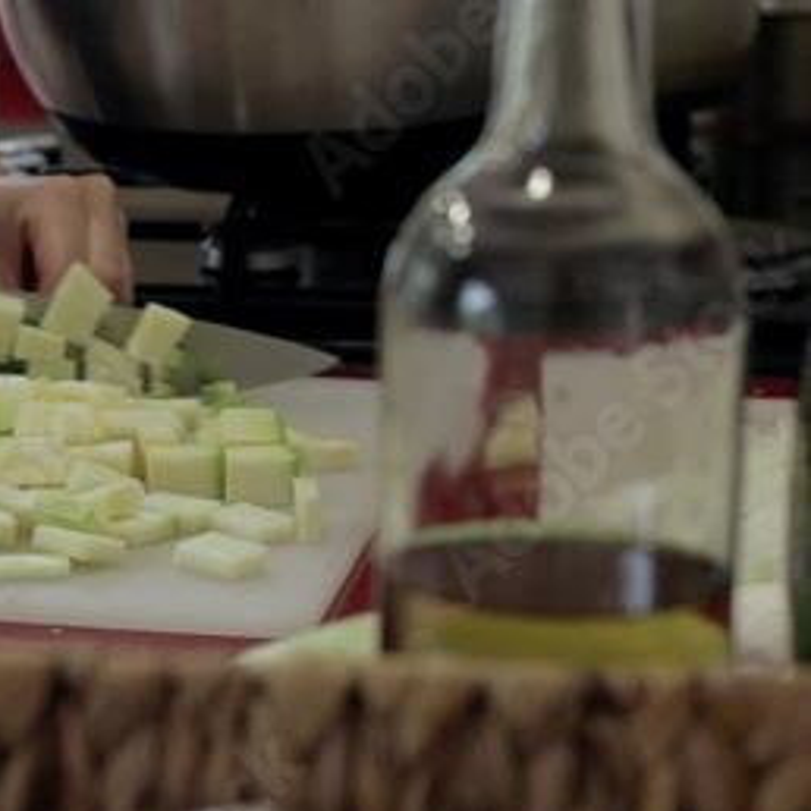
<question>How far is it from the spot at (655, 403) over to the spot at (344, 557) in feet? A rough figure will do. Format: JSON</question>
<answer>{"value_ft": 1}</answer>
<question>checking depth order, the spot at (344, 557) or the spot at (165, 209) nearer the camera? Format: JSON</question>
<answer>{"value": "spot at (344, 557)"}</answer>
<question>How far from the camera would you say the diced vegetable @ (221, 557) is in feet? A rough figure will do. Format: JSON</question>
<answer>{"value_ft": 4}</answer>
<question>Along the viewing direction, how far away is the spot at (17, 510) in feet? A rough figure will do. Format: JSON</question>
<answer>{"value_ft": 5}</answer>
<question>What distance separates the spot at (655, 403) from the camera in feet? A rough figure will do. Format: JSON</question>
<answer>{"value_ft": 4}</answer>
